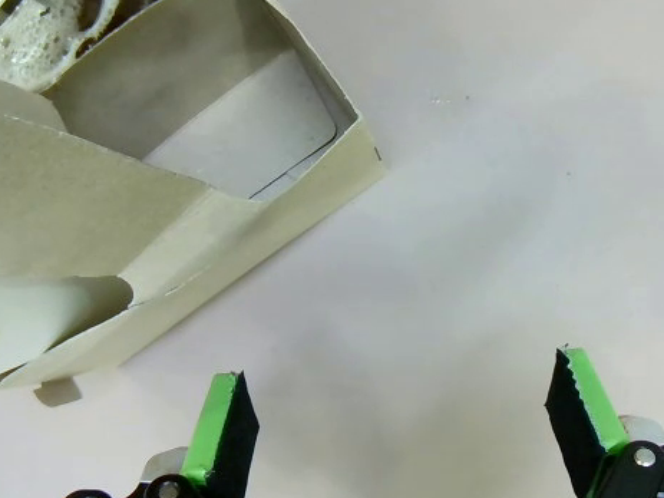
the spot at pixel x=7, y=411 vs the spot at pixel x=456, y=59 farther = The spot at pixel x=7, y=411.
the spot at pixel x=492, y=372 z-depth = 22.4 centimeters.
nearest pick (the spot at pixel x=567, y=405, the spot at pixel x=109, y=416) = The spot at pixel x=567, y=405.
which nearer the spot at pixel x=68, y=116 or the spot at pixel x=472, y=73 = The spot at pixel x=68, y=116.
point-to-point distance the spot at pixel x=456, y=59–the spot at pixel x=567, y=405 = 17.9 centimeters.
